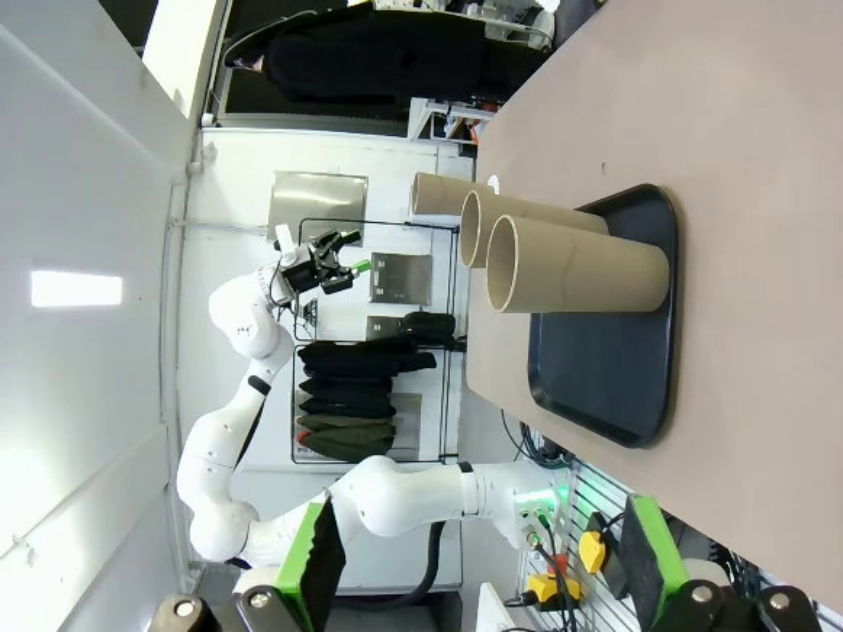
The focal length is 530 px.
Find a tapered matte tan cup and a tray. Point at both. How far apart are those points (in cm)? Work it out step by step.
Tapered matte tan cup: at (546, 267), depth ≈ 42.0 cm
Tray: at (598, 366), depth ≈ 60.2 cm
Gap in the image plane ≈ 11.9 cm
Depth gap = 60.2 - 42.0 = 18.2 cm
Straight-line distance = sqrt(gap in the image plane^2 + depth gap^2) = sqrt(11.9^2 + 18.2^2) = 21.7 cm
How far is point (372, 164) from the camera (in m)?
4.033
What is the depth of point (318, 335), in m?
4.127
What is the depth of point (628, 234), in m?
0.531
